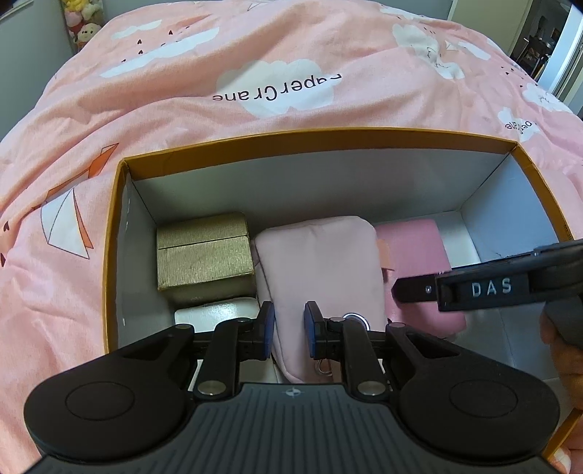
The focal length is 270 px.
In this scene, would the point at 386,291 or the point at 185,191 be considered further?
the point at 386,291

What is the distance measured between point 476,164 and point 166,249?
24.3cm

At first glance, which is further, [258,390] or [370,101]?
[370,101]

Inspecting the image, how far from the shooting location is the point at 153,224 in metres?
0.152

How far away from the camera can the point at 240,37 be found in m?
0.278

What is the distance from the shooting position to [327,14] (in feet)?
0.999

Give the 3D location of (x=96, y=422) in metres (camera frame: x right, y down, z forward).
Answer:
(-0.044, 0.040, 0.038)

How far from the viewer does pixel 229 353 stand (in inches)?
3.08

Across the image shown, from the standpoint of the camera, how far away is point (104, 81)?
0.221 m

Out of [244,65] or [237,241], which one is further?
[244,65]

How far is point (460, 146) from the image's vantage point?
15.9 centimetres

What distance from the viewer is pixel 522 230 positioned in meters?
0.178

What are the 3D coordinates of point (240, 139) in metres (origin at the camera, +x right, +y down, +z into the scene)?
(-0.025, -0.049, 0.121)

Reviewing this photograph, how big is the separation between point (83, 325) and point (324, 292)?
0.568ft

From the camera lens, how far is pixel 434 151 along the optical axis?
0.525 feet

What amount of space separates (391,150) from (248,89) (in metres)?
0.248

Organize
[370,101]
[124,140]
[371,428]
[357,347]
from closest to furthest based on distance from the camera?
[371,428], [357,347], [124,140], [370,101]

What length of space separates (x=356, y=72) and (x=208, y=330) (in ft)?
1.155

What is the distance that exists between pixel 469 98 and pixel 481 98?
0.152ft

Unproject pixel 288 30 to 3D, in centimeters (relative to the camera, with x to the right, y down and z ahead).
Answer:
(-0.6, -30.6, 30.2)

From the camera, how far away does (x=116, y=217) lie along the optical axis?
0.102 meters

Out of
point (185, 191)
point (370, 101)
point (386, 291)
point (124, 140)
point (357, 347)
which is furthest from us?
point (370, 101)

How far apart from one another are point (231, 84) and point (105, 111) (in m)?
0.167
